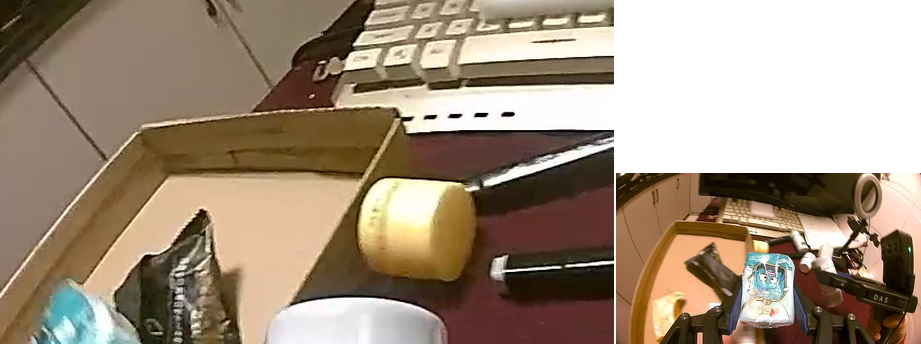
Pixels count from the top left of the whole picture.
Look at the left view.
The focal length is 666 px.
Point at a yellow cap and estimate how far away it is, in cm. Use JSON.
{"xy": [414, 226], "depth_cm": 25.1}
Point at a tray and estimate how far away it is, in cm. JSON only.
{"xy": [253, 140], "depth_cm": 36.9}
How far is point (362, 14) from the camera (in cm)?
47.6
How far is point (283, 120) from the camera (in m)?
0.345
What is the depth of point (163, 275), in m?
0.294
